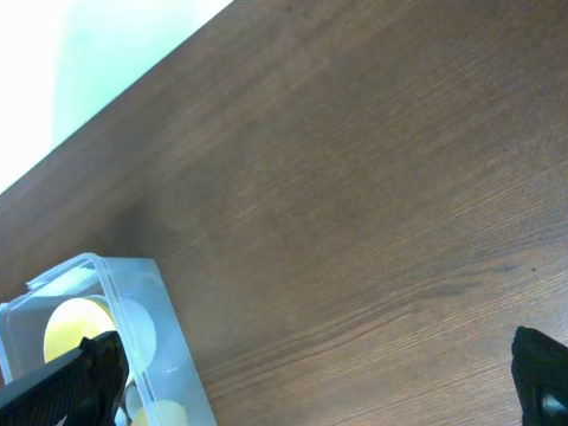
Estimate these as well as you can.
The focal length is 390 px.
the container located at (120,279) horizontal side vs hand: left
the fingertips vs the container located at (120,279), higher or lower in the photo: lower
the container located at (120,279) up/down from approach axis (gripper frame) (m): down 0.170
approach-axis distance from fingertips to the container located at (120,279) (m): 0.276
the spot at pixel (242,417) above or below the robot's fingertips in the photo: below
